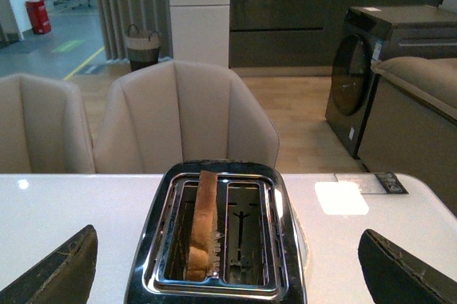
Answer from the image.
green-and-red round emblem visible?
No.
How far are the tips of the gripper jaws from the toaster at (216, 292)? Reply in plain English.
Estimated at 18 centimetres.
